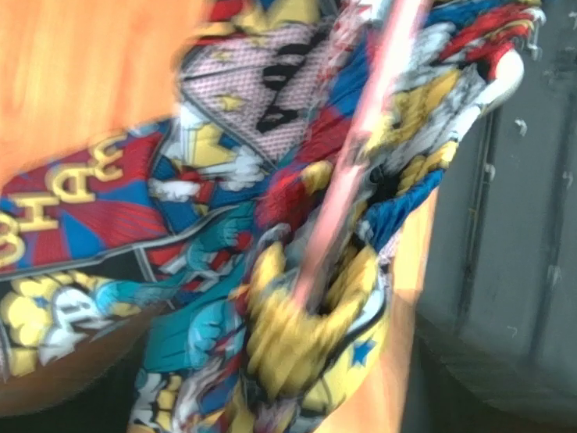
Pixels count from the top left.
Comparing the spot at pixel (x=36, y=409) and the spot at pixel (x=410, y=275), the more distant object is the spot at pixel (x=410, y=275).
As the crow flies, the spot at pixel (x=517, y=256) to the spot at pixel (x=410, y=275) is 86 mm.
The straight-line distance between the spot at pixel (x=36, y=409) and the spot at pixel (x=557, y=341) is 418 mm.
